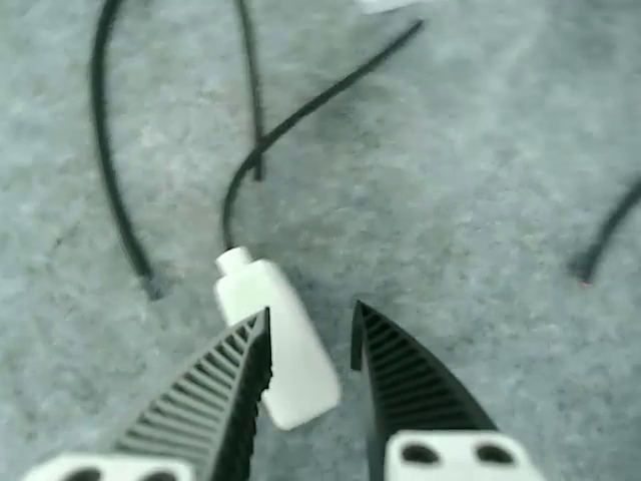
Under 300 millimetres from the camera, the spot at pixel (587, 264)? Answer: yes
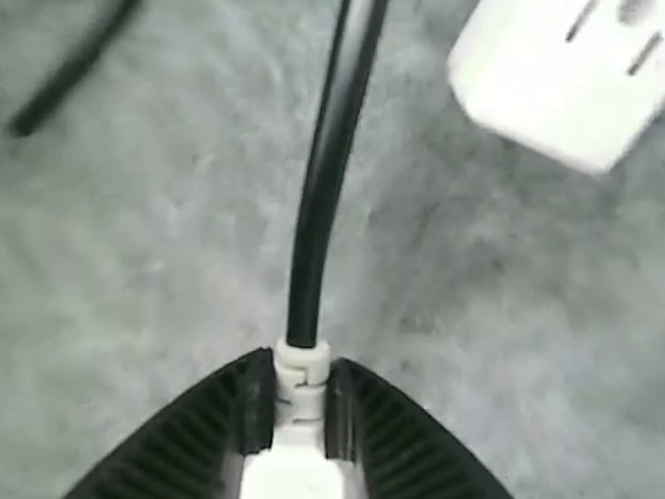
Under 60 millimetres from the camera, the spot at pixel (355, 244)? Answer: no
